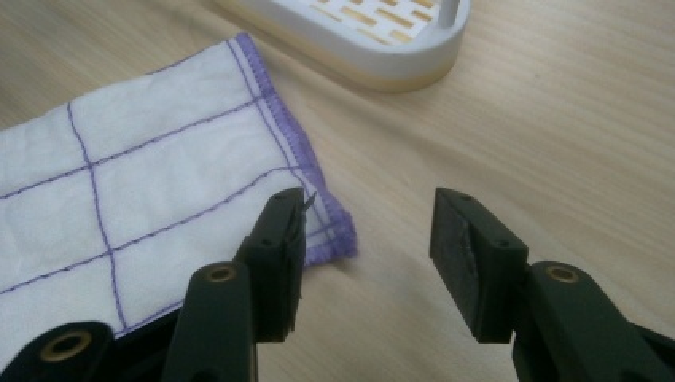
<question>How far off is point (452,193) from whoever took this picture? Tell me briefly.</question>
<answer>Roughly 9.3 cm from the viewpoint.</answer>
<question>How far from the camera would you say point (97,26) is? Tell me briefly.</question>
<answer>That's 20.9 cm.</answer>
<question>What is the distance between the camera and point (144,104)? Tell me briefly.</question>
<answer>Roughly 17.9 cm.</answer>
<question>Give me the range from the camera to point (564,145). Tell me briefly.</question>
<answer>15.2 cm or so.</answer>
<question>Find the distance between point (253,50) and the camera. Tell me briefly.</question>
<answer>It's roughly 18.0 cm from the lens.</answer>
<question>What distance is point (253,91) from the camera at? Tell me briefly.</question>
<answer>Around 17.2 cm.</answer>
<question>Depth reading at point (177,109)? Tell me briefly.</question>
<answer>It's 17.6 cm away.</answer>
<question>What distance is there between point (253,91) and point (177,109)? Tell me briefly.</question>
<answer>It comes to 4.1 cm.</answer>
